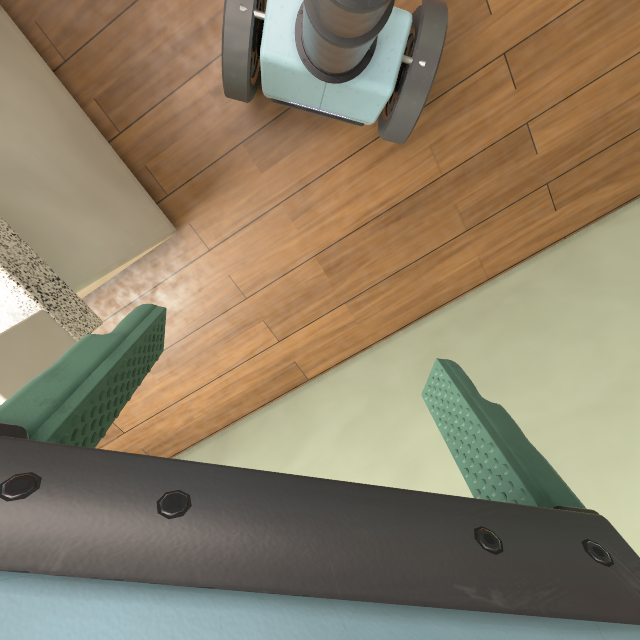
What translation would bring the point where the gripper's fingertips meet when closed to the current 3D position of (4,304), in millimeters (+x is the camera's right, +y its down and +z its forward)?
(-451, -37, 377)

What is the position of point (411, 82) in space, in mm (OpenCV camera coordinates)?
(234, -607, 932)

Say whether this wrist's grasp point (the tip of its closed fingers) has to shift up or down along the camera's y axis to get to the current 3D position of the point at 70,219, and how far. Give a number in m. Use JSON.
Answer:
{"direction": "up", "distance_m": 0.250}

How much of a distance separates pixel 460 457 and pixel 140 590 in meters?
0.107

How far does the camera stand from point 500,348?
46.88 inches

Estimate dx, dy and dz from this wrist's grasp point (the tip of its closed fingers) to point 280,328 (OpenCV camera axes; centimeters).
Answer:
(-16.4, 2.3, 142.7)

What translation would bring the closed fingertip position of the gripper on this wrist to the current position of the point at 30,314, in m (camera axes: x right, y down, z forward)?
(-0.420, -0.022, 0.386)

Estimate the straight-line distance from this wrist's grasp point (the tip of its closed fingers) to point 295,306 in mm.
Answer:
1395

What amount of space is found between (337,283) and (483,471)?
141.2 cm

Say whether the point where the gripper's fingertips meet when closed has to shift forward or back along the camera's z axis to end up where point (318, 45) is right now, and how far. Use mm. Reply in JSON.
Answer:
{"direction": "forward", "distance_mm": 582}

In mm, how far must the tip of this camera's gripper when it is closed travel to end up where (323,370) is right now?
1540

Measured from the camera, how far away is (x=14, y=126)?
2.799 feet

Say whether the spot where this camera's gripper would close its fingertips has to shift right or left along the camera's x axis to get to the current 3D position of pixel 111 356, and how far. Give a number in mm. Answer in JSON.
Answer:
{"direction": "left", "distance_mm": 52}

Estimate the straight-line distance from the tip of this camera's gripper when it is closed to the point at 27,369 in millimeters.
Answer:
483

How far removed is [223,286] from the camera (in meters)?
1.490

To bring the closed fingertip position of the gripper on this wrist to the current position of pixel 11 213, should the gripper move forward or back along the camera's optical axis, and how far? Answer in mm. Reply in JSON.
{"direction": "forward", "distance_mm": 557}

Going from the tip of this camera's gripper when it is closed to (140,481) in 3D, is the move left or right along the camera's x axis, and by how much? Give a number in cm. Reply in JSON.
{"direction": "left", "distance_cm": 2.0}

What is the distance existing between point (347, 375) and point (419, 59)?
3.641 ft

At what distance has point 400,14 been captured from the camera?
0.862m

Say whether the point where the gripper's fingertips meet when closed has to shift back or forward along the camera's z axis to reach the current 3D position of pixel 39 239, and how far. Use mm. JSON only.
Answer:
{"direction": "forward", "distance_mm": 586}
